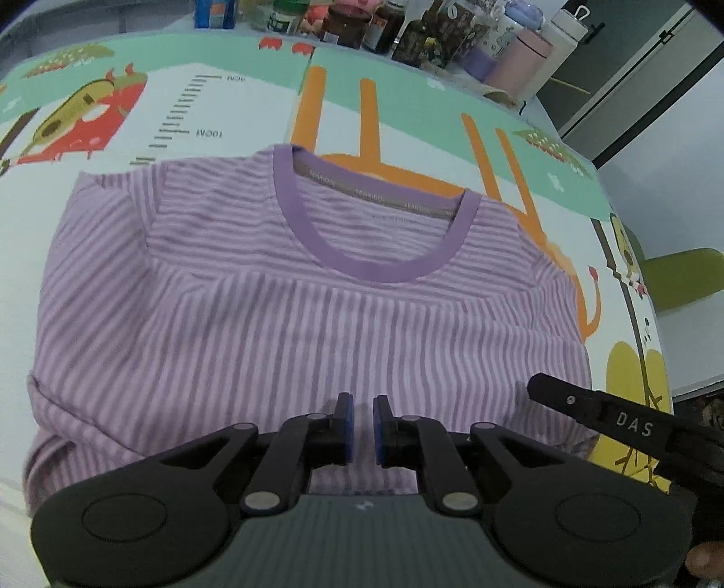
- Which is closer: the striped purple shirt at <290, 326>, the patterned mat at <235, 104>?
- the striped purple shirt
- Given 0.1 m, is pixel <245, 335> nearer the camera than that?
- nope
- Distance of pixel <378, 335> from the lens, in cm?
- about 21.5 cm
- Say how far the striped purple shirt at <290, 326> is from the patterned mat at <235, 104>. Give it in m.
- about 0.257 m
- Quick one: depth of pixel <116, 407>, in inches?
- about 5.8 in
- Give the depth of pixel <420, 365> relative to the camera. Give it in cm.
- about 21.7 cm
